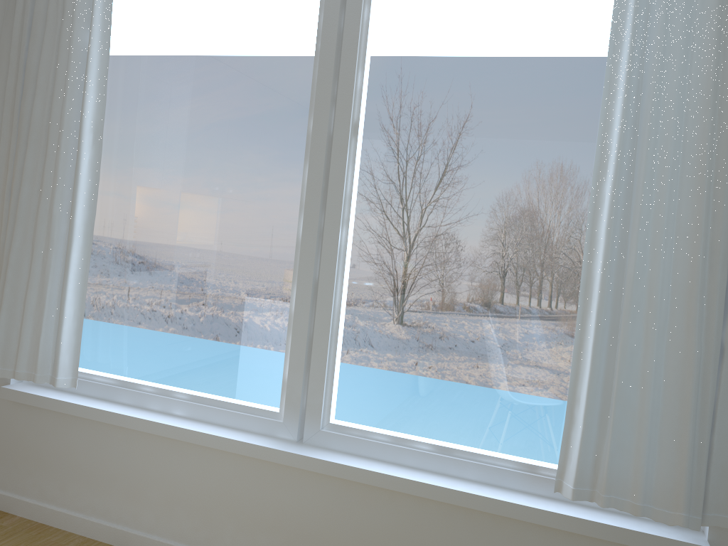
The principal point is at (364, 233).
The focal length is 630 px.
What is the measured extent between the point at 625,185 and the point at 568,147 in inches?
10.4

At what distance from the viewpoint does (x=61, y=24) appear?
2.62 metres

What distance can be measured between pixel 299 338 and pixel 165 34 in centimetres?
140

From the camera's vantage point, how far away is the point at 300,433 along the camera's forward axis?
240cm

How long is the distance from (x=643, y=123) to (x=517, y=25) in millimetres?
577

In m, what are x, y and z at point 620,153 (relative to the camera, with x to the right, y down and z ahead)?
(0.78, -0.24, 1.91)

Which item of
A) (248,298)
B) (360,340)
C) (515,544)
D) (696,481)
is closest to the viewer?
(696,481)

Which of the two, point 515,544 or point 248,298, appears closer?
point 515,544

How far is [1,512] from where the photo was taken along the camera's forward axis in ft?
8.93

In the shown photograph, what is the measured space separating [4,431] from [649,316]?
265cm

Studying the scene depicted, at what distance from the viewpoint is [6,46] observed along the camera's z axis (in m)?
2.73

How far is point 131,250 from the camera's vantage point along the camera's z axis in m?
2.68

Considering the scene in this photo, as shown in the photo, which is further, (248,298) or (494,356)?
(248,298)

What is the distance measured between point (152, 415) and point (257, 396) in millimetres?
439

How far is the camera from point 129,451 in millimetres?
2543

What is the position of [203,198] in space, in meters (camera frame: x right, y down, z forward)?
(-0.66, -0.14, 2.57)

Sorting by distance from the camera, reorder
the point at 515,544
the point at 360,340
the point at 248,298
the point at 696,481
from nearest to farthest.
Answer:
the point at 696,481 → the point at 515,544 → the point at 360,340 → the point at 248,298

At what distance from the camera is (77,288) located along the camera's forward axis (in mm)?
2584

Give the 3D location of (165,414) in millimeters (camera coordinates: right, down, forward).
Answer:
(-804, 734, 2545)

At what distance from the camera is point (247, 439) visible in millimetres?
2357

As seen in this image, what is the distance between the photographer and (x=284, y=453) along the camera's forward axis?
7.45ft

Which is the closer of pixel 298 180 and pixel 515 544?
pixel 515 544

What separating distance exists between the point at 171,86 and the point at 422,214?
1213 millimetres
